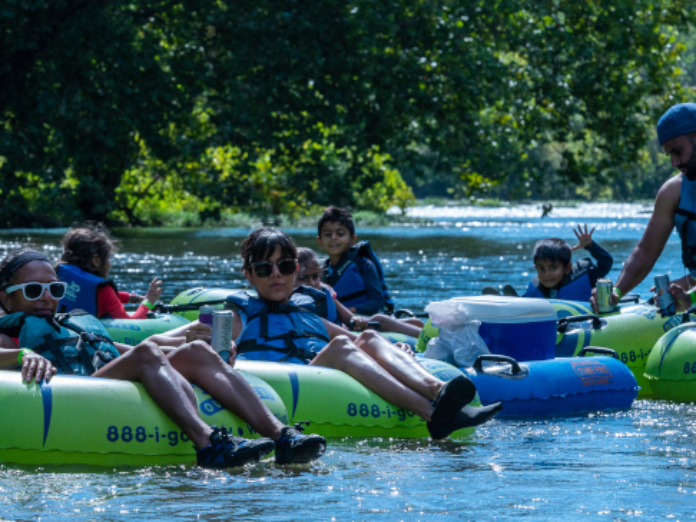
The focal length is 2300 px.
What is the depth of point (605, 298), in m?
13.484
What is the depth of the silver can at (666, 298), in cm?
1300.0
